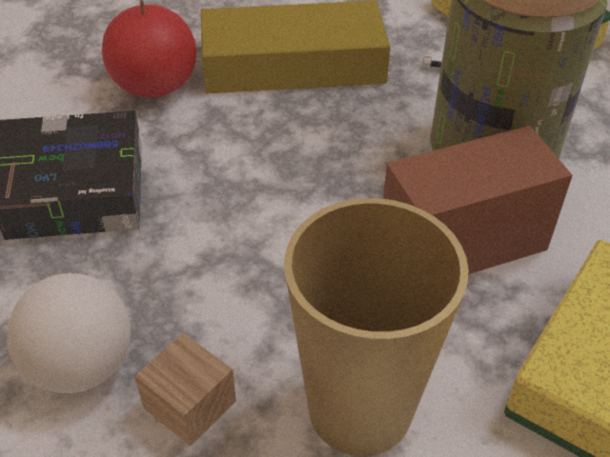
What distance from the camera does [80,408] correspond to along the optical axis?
401 mm

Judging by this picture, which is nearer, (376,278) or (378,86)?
(376,278)

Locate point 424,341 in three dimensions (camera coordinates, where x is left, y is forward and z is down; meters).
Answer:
(-0.044, 0.308, 0.042)

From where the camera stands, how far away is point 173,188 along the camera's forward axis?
1.654 feet

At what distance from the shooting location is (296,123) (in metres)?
0.546

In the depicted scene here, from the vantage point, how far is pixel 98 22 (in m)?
0.624

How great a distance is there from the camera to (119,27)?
0.527 metres

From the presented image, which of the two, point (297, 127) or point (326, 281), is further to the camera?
point (297, 127)

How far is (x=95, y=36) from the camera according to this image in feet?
2.007

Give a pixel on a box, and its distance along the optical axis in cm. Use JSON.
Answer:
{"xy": [294, 47], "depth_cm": 55.1}

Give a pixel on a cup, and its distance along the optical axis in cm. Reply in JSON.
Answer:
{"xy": [371, 290], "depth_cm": 37.8}

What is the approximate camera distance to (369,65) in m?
0.562

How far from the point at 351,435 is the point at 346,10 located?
0.324 meters

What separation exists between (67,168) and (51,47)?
170mm

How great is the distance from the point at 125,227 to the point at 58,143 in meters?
0.065

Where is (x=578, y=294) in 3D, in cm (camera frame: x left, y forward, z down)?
(-13.4, 40.8, 3.3)

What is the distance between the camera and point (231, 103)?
56.0cm

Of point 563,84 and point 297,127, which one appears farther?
point 297,127

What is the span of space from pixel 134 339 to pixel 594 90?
1.164 ft
